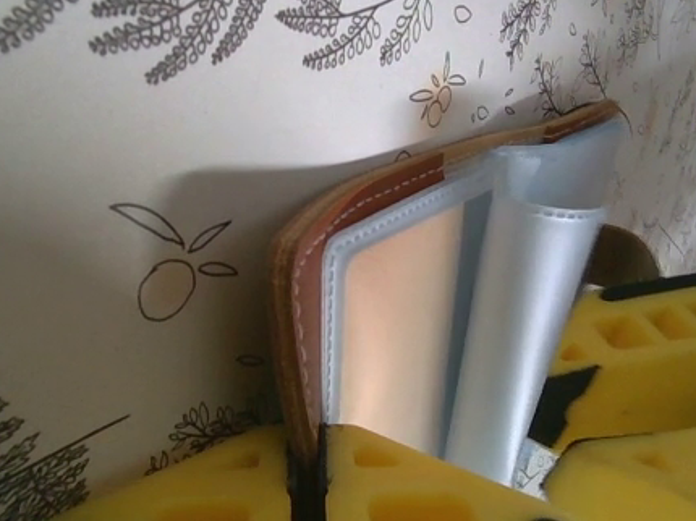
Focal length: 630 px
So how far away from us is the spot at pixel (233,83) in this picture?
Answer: It's about 7.5 cm away.
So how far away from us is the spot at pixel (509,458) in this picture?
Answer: It's about 13.4 cm away.
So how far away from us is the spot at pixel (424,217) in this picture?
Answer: It's about 10.6 cm away.
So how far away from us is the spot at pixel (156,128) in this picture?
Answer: It's about 6.7 cm away.
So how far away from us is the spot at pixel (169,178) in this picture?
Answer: It's about 7.1 cm away.
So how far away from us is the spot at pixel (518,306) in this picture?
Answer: It's about 12.1 cm away.
